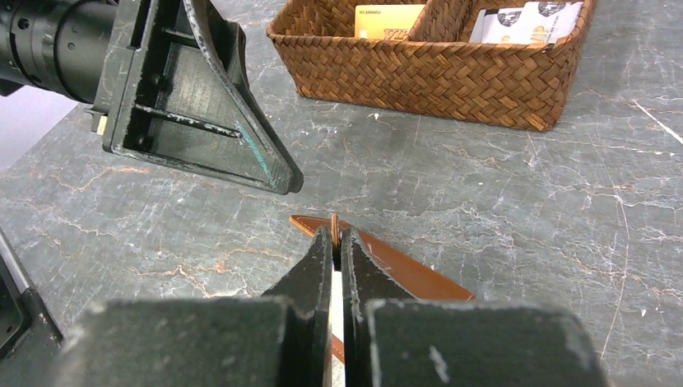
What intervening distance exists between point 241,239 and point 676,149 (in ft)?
1.089

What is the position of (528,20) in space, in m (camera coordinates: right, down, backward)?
(0.176, -0.163, -0.331)

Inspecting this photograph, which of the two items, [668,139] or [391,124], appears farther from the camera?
[391,124]

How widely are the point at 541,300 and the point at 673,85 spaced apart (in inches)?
7.64

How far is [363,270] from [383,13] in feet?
1.078

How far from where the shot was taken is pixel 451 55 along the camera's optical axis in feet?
0.822

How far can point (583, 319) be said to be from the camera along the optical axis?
0.669 ft

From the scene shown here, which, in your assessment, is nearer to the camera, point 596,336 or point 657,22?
point 596,336

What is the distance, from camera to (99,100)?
0.546ft

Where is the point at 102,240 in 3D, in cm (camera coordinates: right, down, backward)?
(-25.7, 5.1, -38.0)

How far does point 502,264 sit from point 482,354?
0.742 ft

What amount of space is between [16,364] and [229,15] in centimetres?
51.4

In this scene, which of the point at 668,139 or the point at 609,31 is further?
the point at 609,31

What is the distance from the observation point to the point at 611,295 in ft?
0.674

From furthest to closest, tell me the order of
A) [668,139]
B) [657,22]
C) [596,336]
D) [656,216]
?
[657,22]
[668,139]
[656,216]
[596,336]

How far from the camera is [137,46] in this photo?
0.559 feet

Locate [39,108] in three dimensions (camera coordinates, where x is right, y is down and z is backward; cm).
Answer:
(-52.1, -14.7, -60.9)

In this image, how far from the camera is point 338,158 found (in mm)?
329

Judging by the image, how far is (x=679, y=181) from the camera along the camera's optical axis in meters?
0.225

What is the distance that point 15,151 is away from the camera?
609 millimetres

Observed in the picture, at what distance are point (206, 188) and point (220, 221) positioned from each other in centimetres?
5.1

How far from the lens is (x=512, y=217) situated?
9.76 inches

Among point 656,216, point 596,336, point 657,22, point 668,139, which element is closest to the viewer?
point 596,336
